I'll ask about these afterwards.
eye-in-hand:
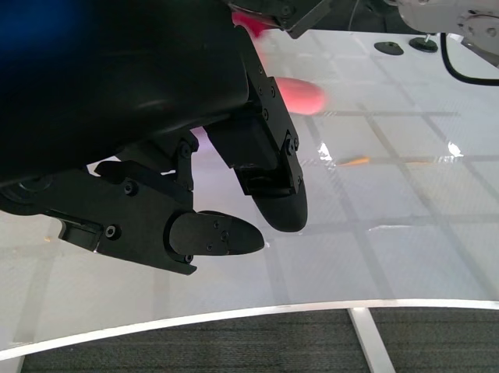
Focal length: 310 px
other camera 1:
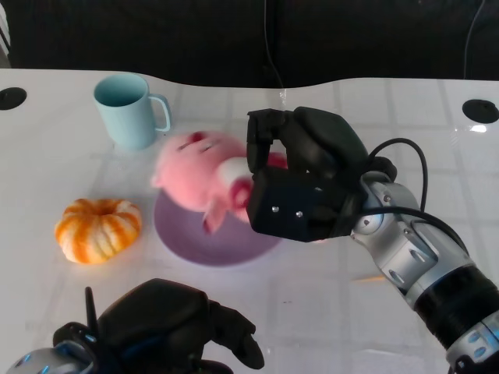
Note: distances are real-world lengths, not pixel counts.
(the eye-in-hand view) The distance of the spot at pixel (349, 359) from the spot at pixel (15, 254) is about 36.9 in.
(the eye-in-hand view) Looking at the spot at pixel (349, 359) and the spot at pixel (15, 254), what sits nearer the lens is the spot at pixel (15, 254).
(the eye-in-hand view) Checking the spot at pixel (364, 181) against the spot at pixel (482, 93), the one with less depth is the spot at pixel (364, 181).
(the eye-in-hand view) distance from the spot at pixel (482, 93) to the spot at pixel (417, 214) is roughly 13.9 in
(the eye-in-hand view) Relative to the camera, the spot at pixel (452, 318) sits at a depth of 41.0 in.
